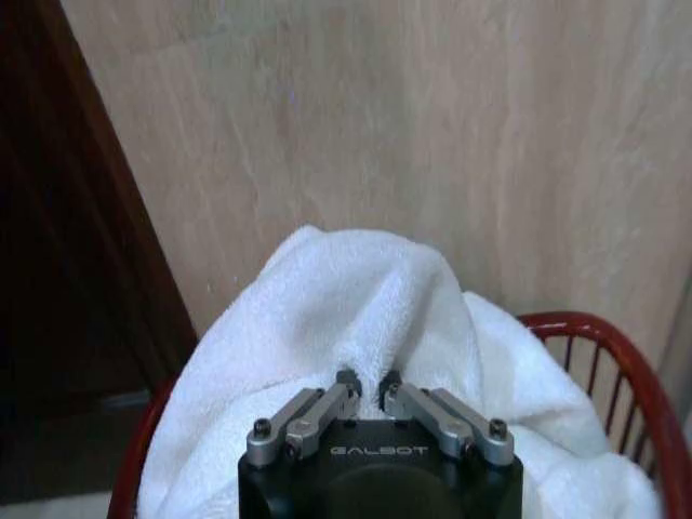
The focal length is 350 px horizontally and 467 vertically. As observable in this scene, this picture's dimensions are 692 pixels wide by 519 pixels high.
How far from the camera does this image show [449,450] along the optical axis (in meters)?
0.13
